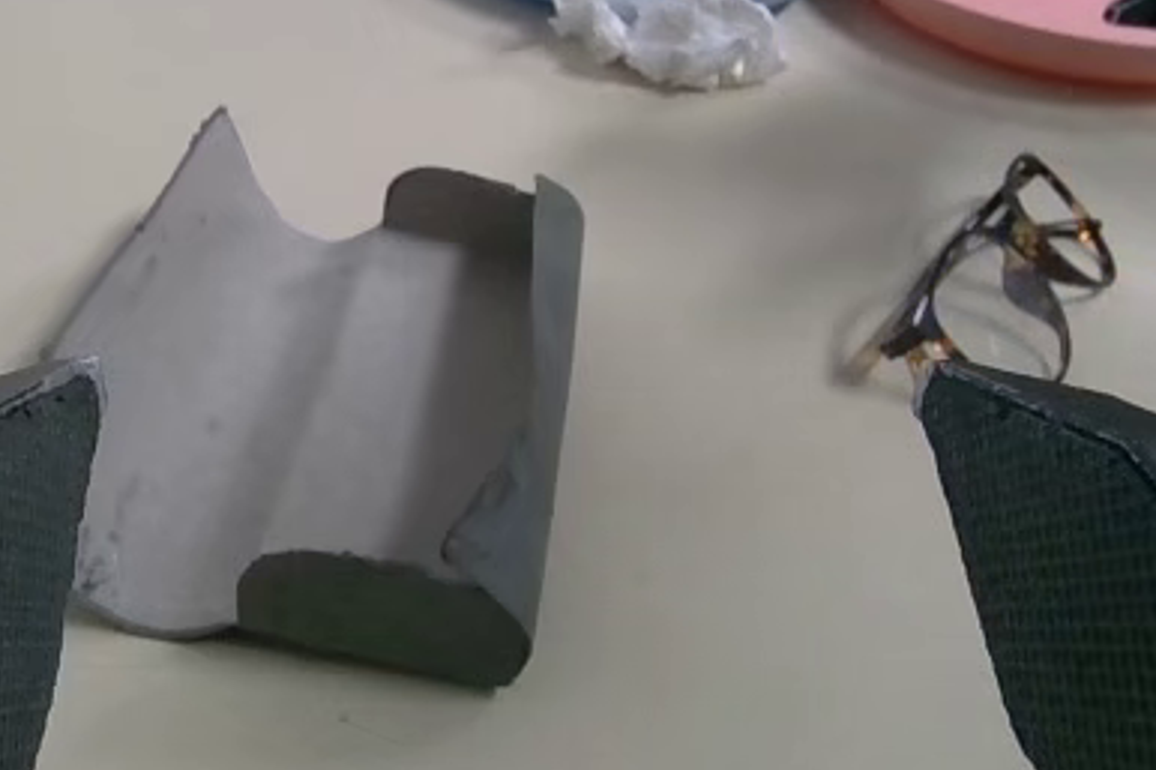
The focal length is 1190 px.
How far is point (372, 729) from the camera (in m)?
0.22
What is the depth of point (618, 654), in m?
0.23
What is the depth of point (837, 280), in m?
0.35
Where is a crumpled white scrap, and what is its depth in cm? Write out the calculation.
Pixel: (666, 19)
Endpoints: (559, 34), (768, 13)
Size in pixels = √((768 − 559)² + (34 − 13)²) = 210 px
Physical size ≈ 8.1 cm
Distance = focal length × physical size ÷ size in pixels = 1190 × 8.1 ÷ 210 = 45.9 cm
